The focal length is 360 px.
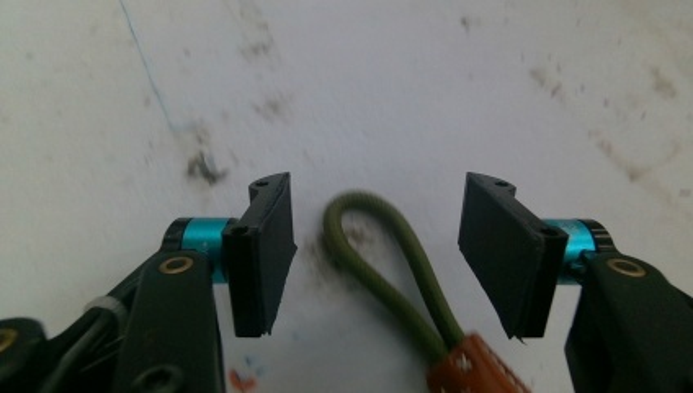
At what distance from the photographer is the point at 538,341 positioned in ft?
0.416

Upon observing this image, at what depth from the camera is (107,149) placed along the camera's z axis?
0.469 feet

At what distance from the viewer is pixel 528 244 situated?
0.249 feet

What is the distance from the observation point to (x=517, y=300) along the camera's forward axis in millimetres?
80

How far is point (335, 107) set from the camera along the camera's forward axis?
6.52 inches

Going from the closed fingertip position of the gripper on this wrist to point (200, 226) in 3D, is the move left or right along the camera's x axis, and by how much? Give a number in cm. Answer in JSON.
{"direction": "left", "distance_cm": 4.5}

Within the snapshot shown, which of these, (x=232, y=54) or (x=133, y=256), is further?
(x=232, y=54)

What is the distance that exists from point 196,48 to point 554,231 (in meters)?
0.173

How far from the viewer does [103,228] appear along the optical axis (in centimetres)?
12.8

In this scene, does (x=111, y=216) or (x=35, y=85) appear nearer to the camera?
(x=111, y=216)

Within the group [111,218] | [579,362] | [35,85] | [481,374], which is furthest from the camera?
[35,85]

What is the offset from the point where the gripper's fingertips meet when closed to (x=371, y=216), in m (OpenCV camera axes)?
(0.000, 0.002, 0.029)

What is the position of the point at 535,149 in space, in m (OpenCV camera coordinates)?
(0.090, -0.021, 0.167)

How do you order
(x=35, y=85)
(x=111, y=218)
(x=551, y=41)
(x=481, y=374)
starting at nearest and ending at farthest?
(x=481, y=374) < (x=111, y=218) < (x=35, y=85) < (x=551, y=41)

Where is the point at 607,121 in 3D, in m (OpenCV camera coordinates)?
(0.135, -0.038, 0.180)

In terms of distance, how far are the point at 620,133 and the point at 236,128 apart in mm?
188

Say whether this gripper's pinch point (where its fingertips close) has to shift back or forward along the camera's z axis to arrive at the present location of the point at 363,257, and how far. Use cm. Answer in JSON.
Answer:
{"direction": "forward", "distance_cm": 2.0}

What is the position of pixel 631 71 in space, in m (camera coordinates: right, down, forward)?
(0.164, -0.071, 0.201)

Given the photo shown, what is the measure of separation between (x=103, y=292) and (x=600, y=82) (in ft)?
0.829

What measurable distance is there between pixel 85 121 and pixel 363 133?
0.388 feet

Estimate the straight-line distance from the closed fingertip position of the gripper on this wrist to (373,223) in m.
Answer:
0.028

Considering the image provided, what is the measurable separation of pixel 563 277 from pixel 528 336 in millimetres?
15

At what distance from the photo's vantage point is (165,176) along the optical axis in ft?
0.460

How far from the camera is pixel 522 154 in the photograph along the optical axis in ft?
0.540

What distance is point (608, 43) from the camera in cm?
21.0

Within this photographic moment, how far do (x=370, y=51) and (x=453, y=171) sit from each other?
79 millimetres

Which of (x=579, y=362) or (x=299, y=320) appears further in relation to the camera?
(x=299, y=320)
